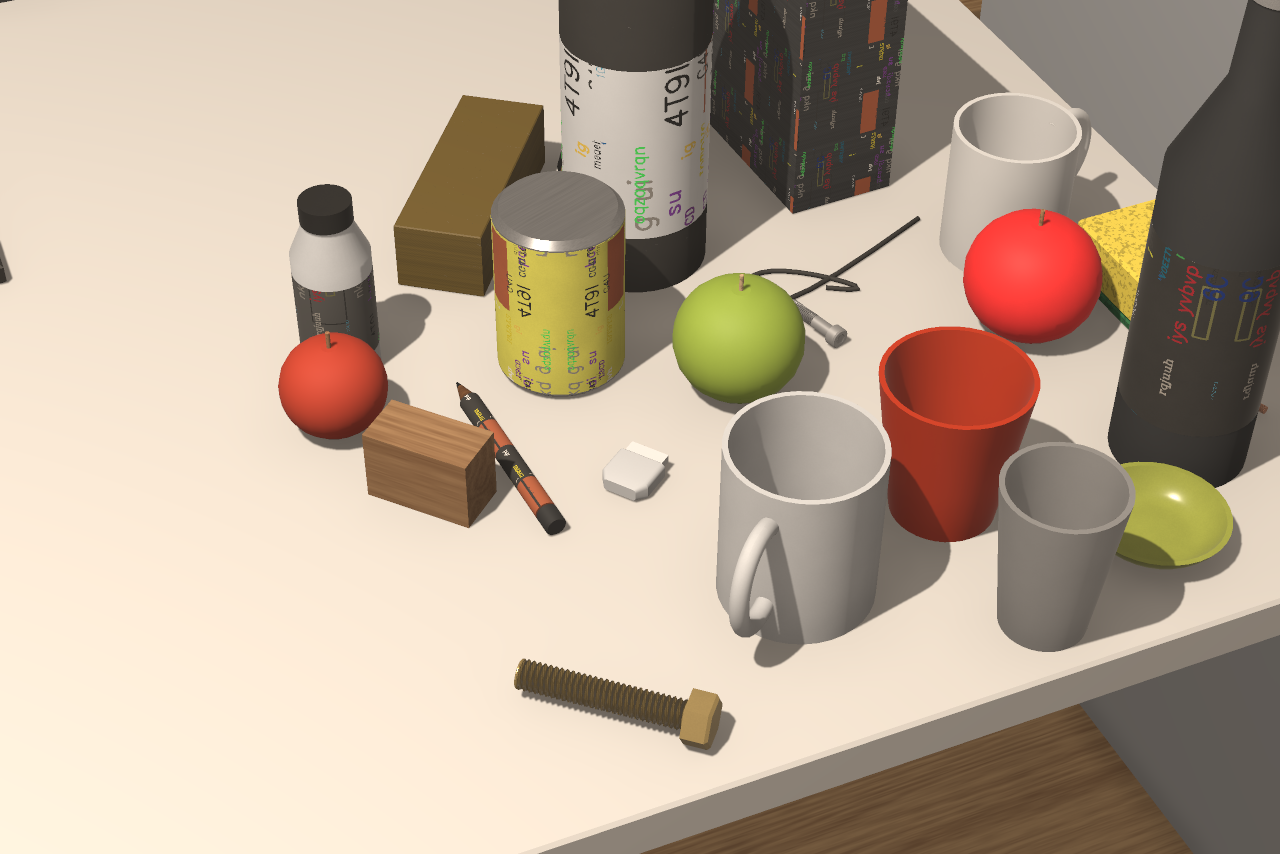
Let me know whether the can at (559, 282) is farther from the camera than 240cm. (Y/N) N
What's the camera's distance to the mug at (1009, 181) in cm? 124.9cm
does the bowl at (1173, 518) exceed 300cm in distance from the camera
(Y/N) N
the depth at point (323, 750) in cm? 101.8cm
